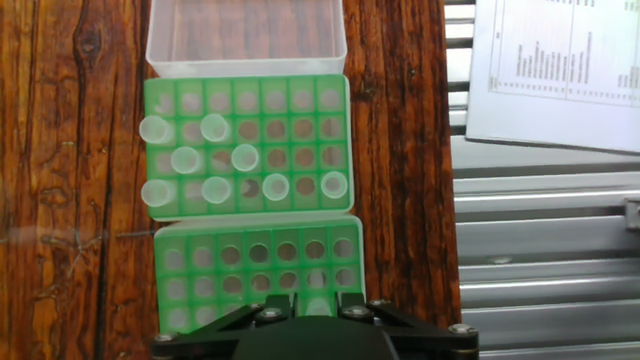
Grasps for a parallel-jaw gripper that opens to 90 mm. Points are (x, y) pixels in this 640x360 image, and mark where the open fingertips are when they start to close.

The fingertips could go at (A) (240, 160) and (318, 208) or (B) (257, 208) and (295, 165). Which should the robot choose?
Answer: B

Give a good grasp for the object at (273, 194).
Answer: [[263, 216], [290, 158]]

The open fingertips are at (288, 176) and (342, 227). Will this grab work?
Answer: No

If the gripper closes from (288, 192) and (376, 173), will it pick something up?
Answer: No

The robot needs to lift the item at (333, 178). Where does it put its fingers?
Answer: [[315, 158], [350, 211]]

